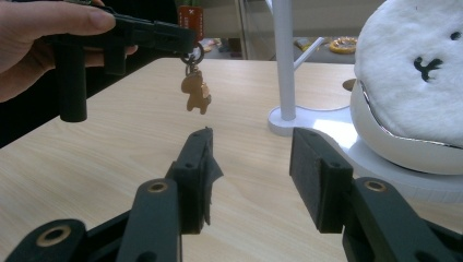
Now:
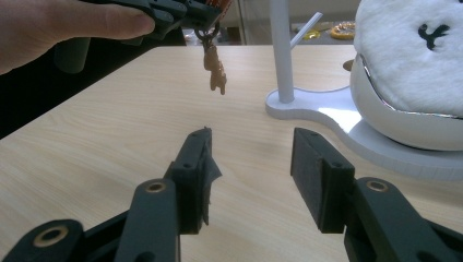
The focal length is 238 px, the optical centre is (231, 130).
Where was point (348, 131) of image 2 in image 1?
[347, 150]
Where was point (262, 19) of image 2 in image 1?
[263, 31]
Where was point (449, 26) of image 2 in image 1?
[442, 61]
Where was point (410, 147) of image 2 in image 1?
[406, 169]
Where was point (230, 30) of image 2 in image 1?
[232, 40]
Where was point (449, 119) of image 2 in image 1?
[442, 147]
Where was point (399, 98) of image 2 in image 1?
[396, 125]
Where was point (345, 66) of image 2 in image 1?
[345, 85]
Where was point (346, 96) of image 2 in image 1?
[346, 116]
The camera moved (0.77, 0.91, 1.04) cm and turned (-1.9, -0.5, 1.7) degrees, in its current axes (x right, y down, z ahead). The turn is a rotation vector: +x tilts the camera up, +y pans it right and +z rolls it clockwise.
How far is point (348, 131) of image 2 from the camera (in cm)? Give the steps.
In image 1: (347, 150)
Lens distortion: small
Corrected for the turn = (347, 150) rotated by (1.9, 0.5, -1.7) degrees = (350, 139)
Parallax in y = 139 - 131 = 8 px, too small to triangulate
Depth: about 24.7 cm
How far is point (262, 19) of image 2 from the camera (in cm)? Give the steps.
In image 1: (263, 31)
Lens distortion: small
Corrected for the turn = (263, 31) rotated by (1.9, 0.5, -1.7) degrees = (262, 21)
Parallax in y = 21 - 19 = 2 px, too small to triangulate
Depth: about 144.3 cm
